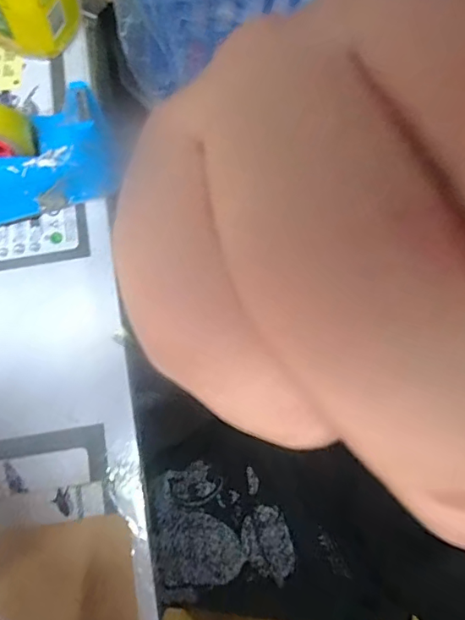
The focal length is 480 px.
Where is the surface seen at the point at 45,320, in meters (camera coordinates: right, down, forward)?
(-0.163, 0.008, 0.397)

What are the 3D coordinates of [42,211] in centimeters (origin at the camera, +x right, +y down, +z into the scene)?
(-17.4, -8.9, 40.3)

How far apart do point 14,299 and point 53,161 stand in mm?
125

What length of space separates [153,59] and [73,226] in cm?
21.8

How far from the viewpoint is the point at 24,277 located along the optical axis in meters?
0.39

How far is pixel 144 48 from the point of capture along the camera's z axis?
0.47m

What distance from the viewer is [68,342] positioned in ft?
1.30

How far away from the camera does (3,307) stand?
39.0 cm

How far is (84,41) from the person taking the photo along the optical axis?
0.45 m

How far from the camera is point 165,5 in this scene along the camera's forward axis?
1.311 feet

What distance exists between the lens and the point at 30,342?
1.284 ft

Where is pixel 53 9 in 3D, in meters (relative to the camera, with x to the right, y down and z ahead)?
(-0.165, -0.279, 0.384)

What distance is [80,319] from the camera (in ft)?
1.31

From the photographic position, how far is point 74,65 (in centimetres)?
44.2
